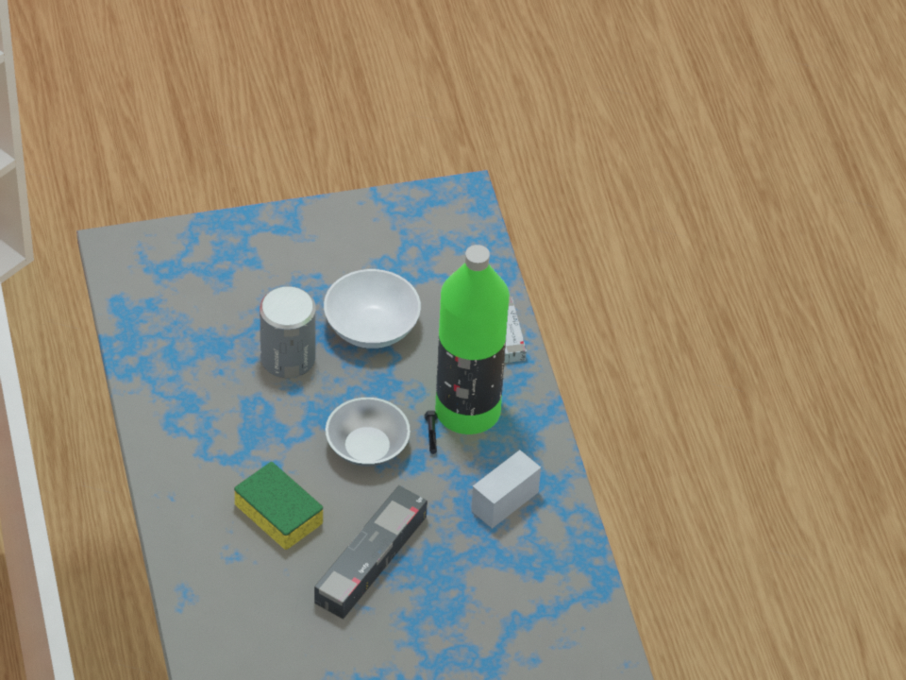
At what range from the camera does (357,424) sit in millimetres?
4117

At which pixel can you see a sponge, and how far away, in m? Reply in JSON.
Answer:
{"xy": [278, 505], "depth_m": 3.990}

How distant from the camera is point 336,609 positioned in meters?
3.916

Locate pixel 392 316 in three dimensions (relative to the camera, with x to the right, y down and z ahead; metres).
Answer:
(-0.083, -0.032, 4.243)

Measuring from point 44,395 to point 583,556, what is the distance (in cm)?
137.9

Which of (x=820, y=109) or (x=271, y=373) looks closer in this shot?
(x=271, y=373)

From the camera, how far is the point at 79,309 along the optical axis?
5.202m

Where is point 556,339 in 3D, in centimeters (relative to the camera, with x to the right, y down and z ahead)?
(17.3, -0.1, 519.6)

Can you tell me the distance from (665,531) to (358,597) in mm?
1112

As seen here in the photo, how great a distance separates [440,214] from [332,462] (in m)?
0.465

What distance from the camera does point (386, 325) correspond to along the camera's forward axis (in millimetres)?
4234

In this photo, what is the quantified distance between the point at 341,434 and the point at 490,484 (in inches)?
8.98

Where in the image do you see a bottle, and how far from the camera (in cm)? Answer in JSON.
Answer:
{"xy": [472, 346], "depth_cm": 398.3}

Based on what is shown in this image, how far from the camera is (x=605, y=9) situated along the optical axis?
5.709m

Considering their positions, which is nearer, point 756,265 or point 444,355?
point 444,355

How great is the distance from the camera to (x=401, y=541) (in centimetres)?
398.7

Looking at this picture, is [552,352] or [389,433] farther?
[552,352]

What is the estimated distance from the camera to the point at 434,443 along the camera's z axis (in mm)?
4096

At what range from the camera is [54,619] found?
344.1 cm
